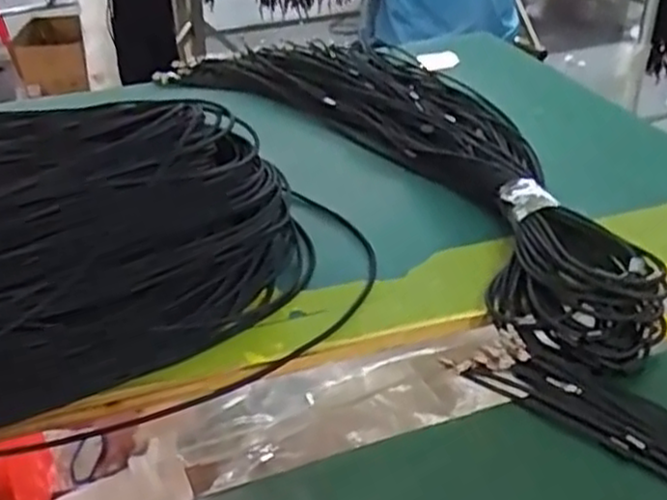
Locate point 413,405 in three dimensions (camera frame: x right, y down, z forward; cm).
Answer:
(6.8, 13.2, 64.0)

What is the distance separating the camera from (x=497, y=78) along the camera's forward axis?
993 mm

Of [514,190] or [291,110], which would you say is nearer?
[514,190]

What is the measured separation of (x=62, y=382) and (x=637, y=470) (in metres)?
0.38

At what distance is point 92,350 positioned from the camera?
0.51 metres

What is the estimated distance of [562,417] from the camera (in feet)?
1.66

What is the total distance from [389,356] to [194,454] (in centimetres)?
18.0

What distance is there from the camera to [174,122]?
58.6cm

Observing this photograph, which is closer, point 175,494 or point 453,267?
point 453,267

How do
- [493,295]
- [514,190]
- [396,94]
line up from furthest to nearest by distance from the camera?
[396,94]
[514,190]
[493,295]

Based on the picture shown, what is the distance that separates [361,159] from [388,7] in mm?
2201

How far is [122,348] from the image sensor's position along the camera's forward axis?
516mm

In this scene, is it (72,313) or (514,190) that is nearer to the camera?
(72,313)

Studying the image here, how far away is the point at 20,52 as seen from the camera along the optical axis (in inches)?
98.90

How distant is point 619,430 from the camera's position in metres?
0.49

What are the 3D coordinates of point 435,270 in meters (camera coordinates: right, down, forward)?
(0.087, 0.018, 0.646)

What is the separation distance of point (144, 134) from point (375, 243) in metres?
0.25

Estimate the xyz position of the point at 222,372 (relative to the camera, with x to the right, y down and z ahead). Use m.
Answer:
(-0.078, 0.086, 0.527)

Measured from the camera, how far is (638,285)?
0.56 m

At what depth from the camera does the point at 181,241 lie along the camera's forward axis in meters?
0.55

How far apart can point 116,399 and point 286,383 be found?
6.09 inches

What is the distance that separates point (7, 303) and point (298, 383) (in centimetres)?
23.7

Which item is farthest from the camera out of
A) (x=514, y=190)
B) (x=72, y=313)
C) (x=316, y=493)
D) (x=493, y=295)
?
(x=514, y=190)
